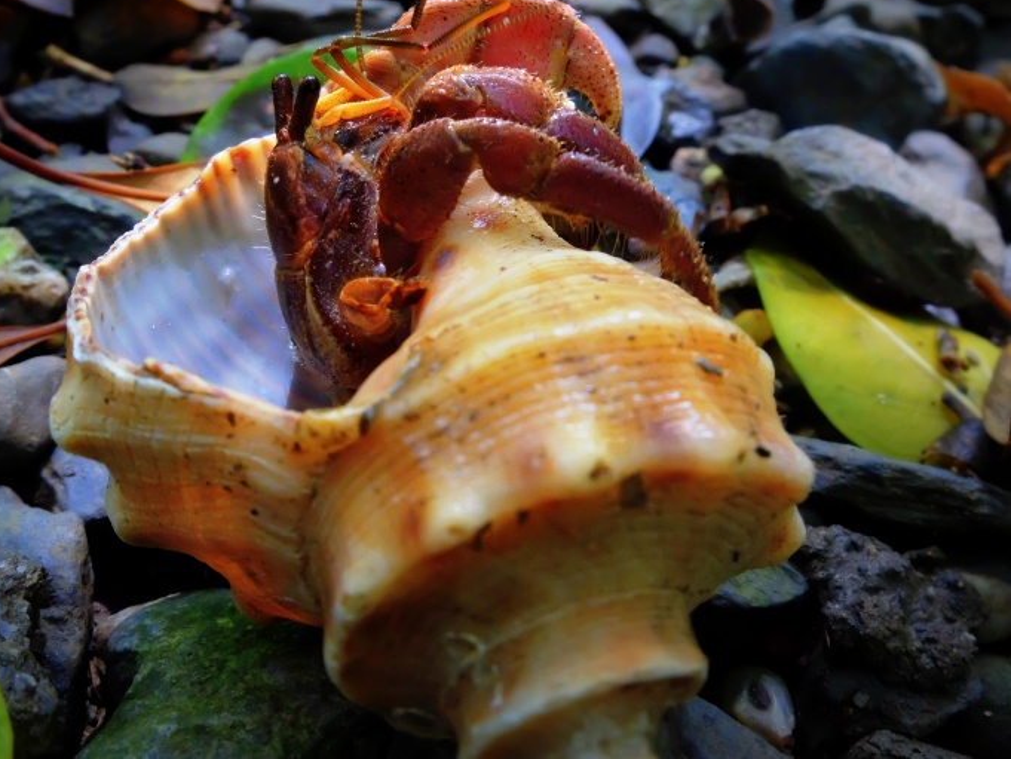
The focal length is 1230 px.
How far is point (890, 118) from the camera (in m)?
0.207
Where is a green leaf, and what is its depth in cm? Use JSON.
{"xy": [867, 360], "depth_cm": 16.0}
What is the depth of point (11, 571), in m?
0.125
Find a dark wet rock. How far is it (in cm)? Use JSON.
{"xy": [873, 210], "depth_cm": 16.7}
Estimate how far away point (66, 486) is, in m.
0.145
